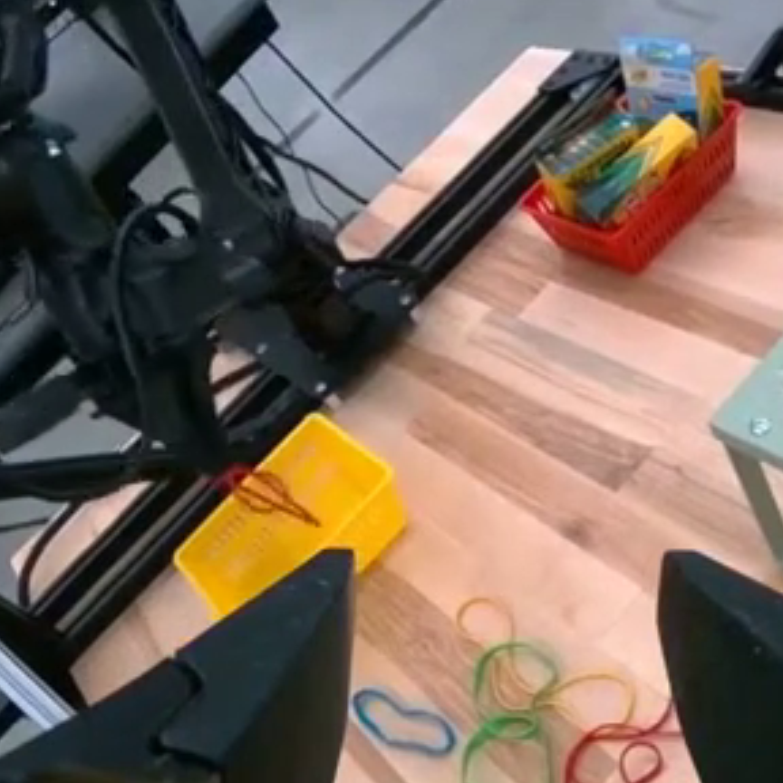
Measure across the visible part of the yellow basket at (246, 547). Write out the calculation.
Real span ~ 15.8 cm
Opposite edges: (217, 614), (373, 454)
Apparent span = sqrt((373 - 217)**2 + (614 - 454)**2) = 223 px
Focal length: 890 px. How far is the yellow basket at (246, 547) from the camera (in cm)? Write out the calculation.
Distance = focal length * real span / apparent span = 890 * 15.8 / 223 = 63.1 cm
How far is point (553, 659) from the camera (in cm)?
52.5
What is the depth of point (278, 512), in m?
0.673
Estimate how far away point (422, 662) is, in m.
0.565
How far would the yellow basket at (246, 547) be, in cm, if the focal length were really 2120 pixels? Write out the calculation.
Distance = focal length * real span / apparent span = 2120 * 15.8 / 223 = 150.2 cm
